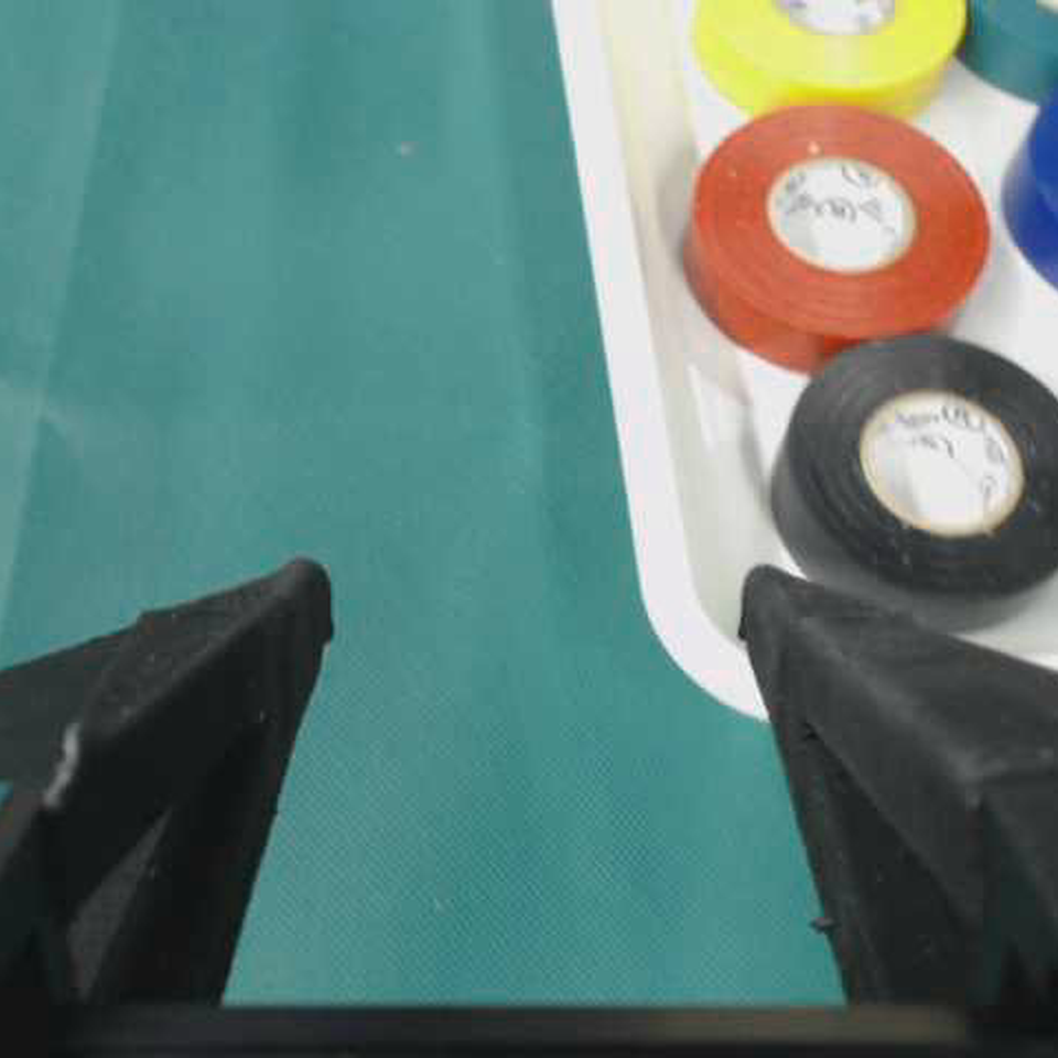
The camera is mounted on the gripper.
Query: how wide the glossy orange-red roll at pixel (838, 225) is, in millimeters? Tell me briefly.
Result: Something like 78 millimeters.
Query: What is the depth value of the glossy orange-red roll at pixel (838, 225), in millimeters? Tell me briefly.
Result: Around 376 millimeters.
